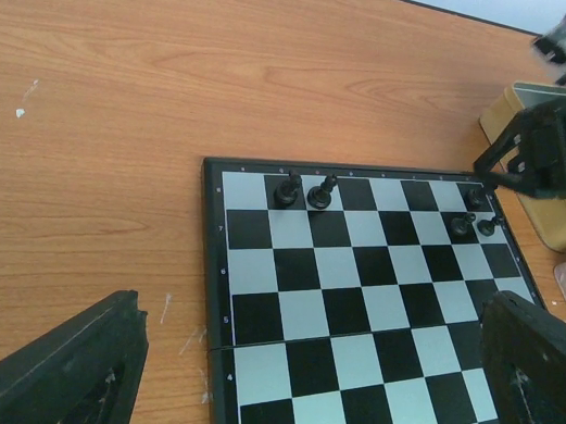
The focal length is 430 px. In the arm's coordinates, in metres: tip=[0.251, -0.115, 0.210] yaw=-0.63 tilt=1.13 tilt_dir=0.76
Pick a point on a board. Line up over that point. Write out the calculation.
Board: at (344, 307)
Spot straight below the gripper: below the image
Gap right in the image ≈ 0.088 m
Gap up in the image ≈ 0.073 m
Image right, in the arm's axes = (cos(yaw), sin(yaw)) = (cos(-0.63), sin(-0.63)) = (0.808, -0.589)
Image up, in the arm's axes = (-sin(yaw), cos(yaw)) = (0.589, 0.808)
Move = gap right · image right + gap up · image up = 0.088 · (0.808, -0.589) + 0.073 · (0.589, 0.808) = (0.114, 0.007) m
Goal = tip + move = (0.251, -0.115) + (0.114, 0.007) = (0.365, -0.108) m
Distance to move = √(0.114² + 0.007²) = 0.114 m
Lined up to begin with (within 0.02 m)? 0.114 ≥ 0.02, so no
